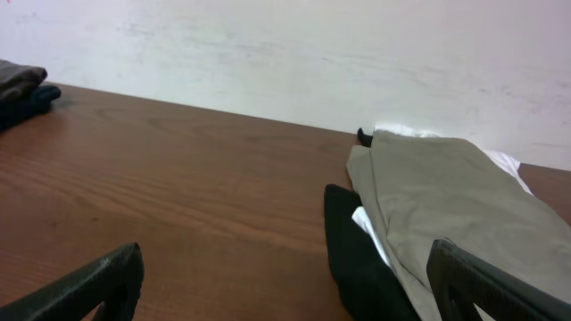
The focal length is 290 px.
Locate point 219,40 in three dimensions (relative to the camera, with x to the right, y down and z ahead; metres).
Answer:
(-0.124, -0.231, 0.561)

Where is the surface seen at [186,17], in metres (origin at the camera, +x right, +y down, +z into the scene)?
(-0.186, -0.273, 0.553)

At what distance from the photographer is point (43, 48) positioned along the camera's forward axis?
2.111 feet

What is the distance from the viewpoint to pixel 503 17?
1.536 ft

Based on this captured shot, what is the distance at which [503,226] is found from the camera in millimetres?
338

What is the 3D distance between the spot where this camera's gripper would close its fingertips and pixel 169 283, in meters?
0.22

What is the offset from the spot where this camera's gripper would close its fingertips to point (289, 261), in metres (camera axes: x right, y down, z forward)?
(0.007, 0.074, 0.213)

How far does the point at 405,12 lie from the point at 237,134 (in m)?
0.36

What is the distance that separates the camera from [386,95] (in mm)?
554

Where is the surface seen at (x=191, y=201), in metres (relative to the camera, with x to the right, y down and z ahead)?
(-0.117, 0.055, 0.370)

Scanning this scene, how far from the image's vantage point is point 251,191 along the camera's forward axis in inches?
15.91

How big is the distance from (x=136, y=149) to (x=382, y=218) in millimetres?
383

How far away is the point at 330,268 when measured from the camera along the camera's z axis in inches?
11.98

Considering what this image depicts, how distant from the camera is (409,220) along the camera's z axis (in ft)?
1.10

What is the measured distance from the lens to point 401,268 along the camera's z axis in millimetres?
293

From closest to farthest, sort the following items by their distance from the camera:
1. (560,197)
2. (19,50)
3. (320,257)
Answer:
1. (320,257)
2. (560,197)
3. (19,50)

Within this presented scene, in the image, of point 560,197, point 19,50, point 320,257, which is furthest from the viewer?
point 19,50

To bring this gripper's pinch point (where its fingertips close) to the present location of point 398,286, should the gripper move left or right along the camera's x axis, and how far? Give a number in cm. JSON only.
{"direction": "right", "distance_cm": 11.4}

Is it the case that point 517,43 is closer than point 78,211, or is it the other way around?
point 78,211

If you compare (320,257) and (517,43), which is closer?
(320,257)

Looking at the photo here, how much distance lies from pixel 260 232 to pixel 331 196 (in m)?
0.12

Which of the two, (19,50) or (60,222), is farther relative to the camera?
(19,50)

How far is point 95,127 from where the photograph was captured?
0.51 m

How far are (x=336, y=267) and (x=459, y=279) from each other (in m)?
0.24

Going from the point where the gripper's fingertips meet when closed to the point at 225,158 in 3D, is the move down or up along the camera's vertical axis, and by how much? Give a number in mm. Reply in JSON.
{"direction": "up", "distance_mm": 37}

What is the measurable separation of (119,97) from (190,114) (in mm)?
183

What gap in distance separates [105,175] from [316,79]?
393mm
